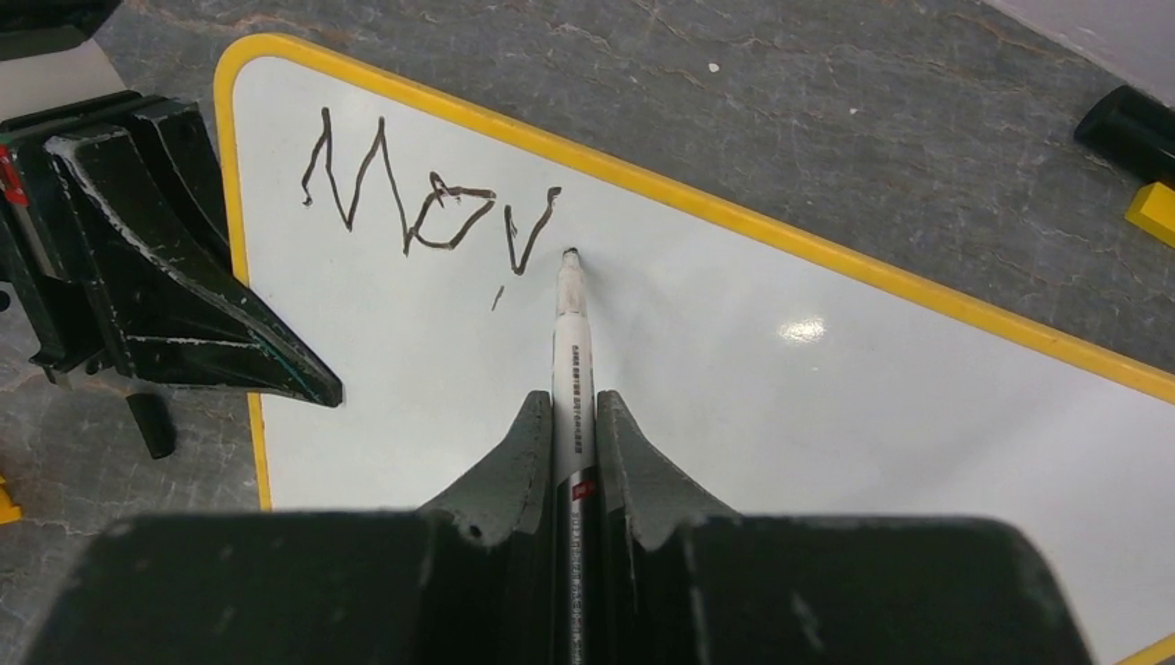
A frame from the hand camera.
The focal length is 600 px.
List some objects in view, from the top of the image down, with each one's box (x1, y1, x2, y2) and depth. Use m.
1. whiteboard with yellow frame: [215, 35, 1175, 661], 0.194 m
2. black cylindrical object: [1074, 86, 1175, 187], 0.374 m
3. yellow block: [1125, 183, 1175, 247], 0.380 m

